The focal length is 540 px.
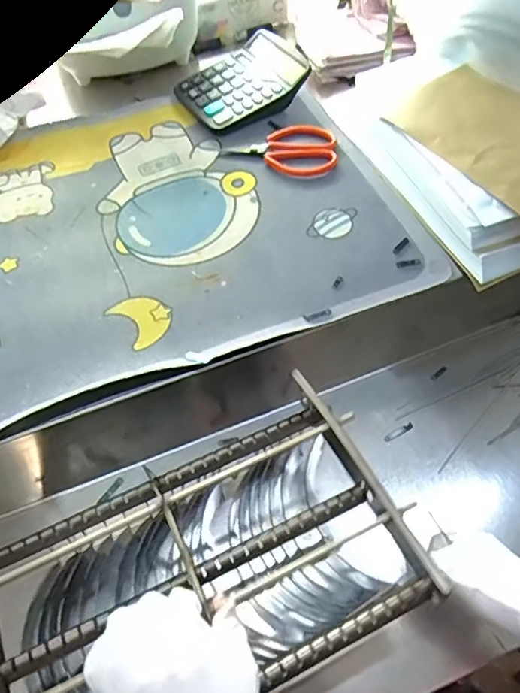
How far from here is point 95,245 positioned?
544mm

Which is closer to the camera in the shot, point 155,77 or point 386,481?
point 386,481

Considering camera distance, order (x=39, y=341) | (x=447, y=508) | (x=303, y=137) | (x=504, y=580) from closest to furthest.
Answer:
(x=504, y=580) < (x=39, y=341) < (x=447, y=508) < (x=303, y=137)

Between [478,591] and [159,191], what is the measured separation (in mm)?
480

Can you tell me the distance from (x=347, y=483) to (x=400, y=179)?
1.050ft

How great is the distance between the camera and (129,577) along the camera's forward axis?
18.47 inches

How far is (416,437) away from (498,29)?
0.448m

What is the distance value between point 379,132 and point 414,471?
369mm

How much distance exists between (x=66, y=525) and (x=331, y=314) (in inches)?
11.65

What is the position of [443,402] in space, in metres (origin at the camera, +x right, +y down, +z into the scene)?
(0.208, 0.063, 0.609)

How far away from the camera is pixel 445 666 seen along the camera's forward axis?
0.587 meters

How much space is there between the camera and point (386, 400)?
2.019 ft

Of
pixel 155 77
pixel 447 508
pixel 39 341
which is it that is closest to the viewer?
pixel 39 341

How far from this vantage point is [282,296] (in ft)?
1.670

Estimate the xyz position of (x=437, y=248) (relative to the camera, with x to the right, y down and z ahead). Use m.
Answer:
(0.176, -0.097, 0.532)

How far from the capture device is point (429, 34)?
0.663m

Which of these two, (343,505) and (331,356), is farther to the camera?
(331,356)

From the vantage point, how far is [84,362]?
478 mm

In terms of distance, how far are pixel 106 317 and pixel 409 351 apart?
0.367 metres

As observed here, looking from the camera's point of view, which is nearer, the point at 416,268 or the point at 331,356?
the point at 416,268

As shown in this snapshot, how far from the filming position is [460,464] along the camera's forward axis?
57.5cm

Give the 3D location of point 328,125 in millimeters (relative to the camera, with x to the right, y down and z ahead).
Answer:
(82, -264, 646)

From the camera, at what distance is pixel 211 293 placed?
1.685 ft
